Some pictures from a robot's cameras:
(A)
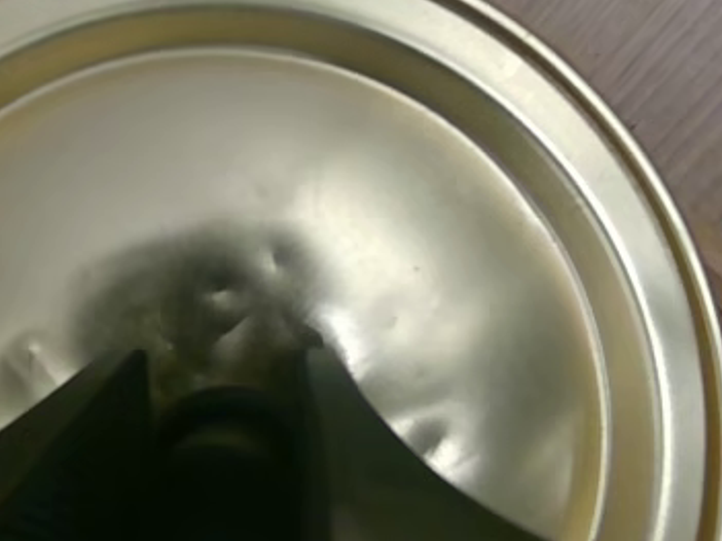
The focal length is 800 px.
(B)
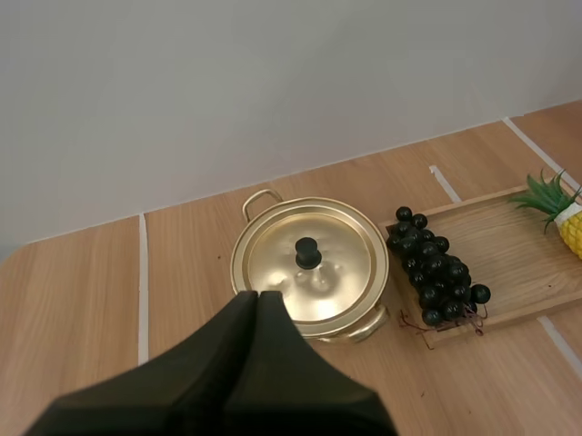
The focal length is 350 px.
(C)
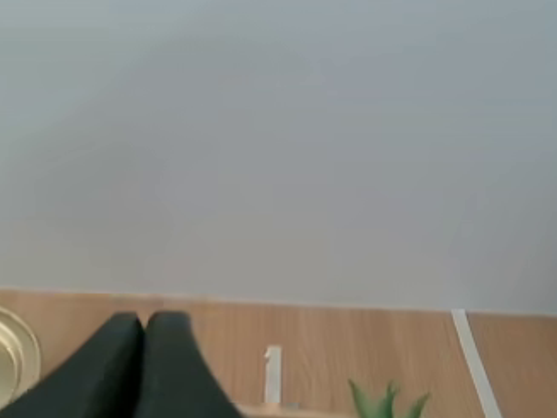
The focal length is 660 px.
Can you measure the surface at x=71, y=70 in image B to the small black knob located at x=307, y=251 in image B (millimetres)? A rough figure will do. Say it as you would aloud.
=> Three hundred millimetres
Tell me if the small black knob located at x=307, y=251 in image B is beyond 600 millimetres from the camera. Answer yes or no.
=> No
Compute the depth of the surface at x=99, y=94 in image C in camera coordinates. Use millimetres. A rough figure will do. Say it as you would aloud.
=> Five hundred twenty millimetres
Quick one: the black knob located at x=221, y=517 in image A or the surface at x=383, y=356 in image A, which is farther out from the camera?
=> The surface at x=383, y=356 in image A
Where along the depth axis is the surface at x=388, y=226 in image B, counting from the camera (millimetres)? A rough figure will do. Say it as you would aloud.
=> Four hundred thirty-eight millimetres
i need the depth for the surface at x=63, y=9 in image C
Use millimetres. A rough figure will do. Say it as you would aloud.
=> Four hundred eighty-three millimetres
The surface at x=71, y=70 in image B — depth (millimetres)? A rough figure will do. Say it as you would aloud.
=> Three hundred fifty-three millimetres
